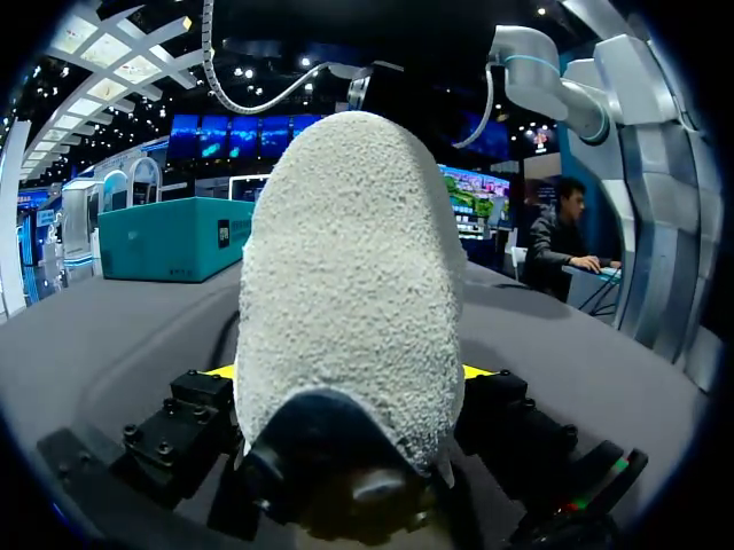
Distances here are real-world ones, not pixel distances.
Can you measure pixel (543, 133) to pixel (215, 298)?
approx. 5.552 m

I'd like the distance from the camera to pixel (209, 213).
approx. 0.354 m

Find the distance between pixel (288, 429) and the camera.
approx. 0.047 m

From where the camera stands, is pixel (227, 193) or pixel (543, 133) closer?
pixel (543, 133)

